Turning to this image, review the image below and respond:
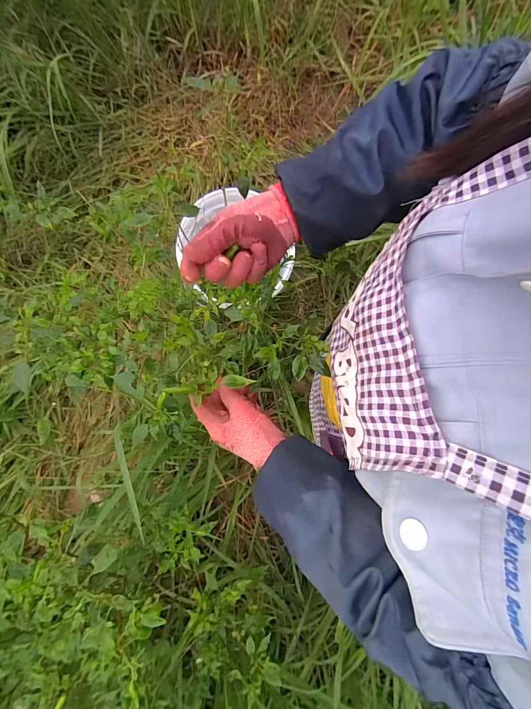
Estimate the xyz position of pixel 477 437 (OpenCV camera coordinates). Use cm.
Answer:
(11.1, 4.3, 17.4)

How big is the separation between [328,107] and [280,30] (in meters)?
0.294

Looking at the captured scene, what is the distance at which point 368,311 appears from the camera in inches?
9.52

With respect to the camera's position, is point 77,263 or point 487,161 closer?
point 487,161

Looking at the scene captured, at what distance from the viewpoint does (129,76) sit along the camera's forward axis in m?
1.124

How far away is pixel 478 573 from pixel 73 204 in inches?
57.33

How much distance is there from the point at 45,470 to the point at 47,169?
104.7 centimetres

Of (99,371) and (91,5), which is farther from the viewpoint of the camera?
(91,5)

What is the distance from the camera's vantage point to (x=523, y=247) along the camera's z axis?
16.8 centimetres

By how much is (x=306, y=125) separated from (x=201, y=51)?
459 millimetres

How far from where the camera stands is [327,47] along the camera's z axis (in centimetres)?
115.0

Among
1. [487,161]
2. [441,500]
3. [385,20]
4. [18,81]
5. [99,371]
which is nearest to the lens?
[441,500]

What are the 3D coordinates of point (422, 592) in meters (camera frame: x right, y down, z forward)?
(0.086, 0.130, 0.182)

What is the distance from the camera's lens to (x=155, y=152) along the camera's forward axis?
3.850 ft

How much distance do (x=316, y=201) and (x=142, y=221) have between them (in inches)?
13.30

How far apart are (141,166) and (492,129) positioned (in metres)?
1.235

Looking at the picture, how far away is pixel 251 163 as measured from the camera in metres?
1.135

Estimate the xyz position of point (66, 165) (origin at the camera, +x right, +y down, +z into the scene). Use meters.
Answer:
(-0.709, -0.672, 1.211)

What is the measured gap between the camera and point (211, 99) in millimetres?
1161

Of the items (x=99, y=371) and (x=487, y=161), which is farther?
(x=99, y=371)

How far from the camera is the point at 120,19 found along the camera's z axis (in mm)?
1101

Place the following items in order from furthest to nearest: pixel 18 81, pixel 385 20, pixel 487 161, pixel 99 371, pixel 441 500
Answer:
pixel 385 20, pixel 18 81, pixel 99 371, pixel 487 161, pixel 441 500

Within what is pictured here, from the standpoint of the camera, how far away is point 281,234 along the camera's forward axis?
1.133ft
